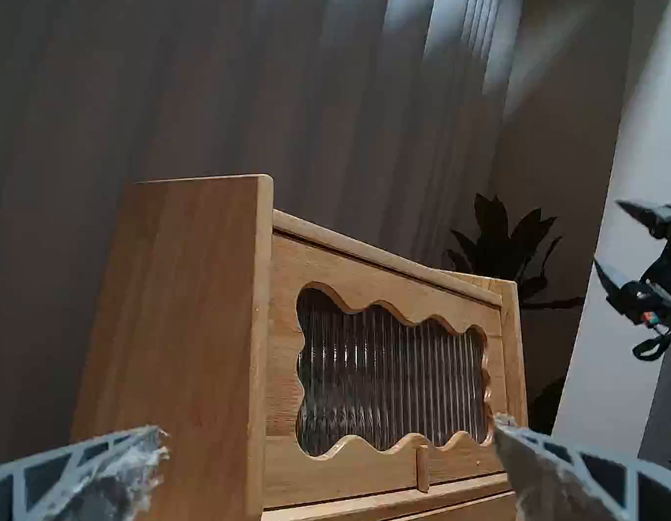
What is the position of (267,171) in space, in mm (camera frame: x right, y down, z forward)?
(-179, -239, 1279)

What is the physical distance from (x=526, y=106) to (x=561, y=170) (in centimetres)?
36.1

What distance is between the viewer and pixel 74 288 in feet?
3.214

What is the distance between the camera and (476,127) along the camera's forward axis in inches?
76.82

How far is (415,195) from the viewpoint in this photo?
169.2 centimetres

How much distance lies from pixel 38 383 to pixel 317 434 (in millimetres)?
838

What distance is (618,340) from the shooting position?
3.489 feet

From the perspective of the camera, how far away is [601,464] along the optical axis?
0.077 m

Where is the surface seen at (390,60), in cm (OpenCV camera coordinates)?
(18.3, -67.3, 161.7)

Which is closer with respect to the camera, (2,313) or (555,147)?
(2,313)

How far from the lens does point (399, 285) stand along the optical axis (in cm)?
45.1

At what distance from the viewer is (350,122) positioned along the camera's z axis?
57.04 inches

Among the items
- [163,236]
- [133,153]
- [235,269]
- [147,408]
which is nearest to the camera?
[235,269]

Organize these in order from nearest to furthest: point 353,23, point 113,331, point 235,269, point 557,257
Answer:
point 235,269, point 113,331, point 353,23, point 557,257

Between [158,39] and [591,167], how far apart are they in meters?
1.579

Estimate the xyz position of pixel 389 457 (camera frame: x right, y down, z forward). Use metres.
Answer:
(0.046, 0.165, 0.391)

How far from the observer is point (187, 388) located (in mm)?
348

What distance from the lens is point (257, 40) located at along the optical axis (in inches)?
50.28

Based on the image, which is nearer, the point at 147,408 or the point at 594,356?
the point at 147,408

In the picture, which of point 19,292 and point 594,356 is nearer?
point 19,292

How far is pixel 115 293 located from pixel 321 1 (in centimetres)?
118.7

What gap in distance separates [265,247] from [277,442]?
135 millimetres

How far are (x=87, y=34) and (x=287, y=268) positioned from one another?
922mm
